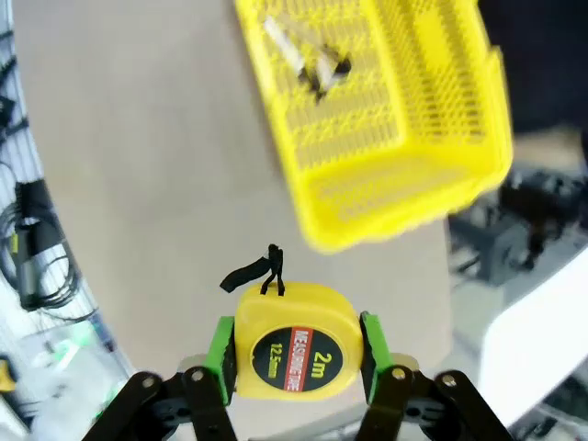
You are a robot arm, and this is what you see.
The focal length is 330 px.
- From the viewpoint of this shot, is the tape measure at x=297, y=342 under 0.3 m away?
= yep
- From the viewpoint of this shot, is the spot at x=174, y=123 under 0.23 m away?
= nope
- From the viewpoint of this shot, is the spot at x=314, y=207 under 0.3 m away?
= nope
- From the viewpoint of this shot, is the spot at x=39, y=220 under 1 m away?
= yep
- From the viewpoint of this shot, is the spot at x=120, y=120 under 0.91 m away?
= yep
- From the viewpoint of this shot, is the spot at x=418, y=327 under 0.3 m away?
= nope
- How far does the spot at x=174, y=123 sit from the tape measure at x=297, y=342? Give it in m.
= 0.388
